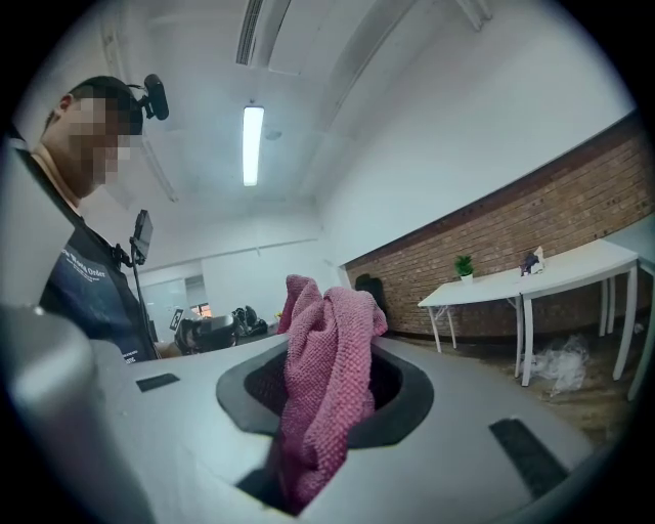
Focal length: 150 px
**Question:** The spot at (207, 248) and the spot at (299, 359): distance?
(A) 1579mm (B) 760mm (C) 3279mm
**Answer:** (C) 3279mm

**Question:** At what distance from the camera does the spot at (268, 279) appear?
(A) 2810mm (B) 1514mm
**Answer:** (A) 2810mm

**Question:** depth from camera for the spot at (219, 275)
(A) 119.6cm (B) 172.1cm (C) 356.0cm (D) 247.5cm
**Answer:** (D) 247.5cm

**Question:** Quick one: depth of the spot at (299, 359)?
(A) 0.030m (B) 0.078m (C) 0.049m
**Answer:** (B) 0.078m

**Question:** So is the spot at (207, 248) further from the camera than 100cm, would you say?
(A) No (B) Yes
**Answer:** (B) Yes

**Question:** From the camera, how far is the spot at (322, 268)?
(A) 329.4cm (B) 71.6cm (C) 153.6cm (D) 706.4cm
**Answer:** (A) 329.4cm

